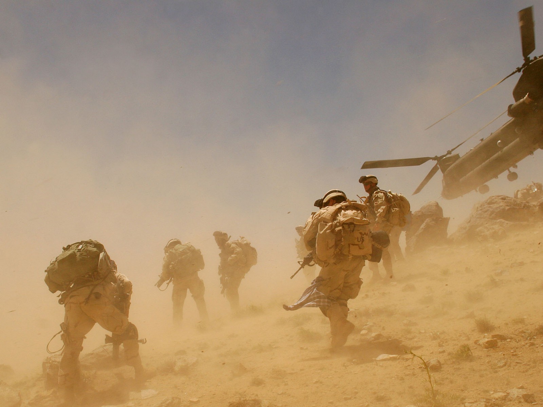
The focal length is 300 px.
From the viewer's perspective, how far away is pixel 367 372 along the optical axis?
3826mm

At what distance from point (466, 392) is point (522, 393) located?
448 millimetres

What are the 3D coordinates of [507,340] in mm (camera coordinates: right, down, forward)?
(2974, 1723, 3836)

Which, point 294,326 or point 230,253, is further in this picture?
point 230,253

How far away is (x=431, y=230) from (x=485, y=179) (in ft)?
9.73

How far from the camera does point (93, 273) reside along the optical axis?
17.1ft

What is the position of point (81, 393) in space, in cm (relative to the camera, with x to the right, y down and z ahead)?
(-298, 299, 479)

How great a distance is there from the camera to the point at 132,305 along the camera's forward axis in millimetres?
26688

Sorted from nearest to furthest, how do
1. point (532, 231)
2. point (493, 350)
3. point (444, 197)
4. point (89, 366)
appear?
1. point (493, 350)
2. point (89, 366)
3. point (532, 231)
4. point (444, 197)

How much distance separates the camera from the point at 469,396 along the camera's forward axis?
9.34ft

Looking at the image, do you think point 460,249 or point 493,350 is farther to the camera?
point 460,249

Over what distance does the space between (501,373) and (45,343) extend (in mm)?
17560

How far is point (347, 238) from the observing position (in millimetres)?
4633

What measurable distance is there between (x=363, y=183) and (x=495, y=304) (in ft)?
10.8

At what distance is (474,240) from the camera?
11414 millimetres

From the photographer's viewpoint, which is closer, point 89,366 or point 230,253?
point 89,366

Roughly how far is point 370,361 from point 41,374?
689 cm

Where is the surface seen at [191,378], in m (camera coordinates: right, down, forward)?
(-1.31, 2.89, 5.03)

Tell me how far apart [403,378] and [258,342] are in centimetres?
345

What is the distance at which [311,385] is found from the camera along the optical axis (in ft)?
12.5

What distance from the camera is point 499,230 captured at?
10.7m

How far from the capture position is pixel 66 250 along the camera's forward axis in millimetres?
5285

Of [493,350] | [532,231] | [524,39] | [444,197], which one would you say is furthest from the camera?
[444,197]
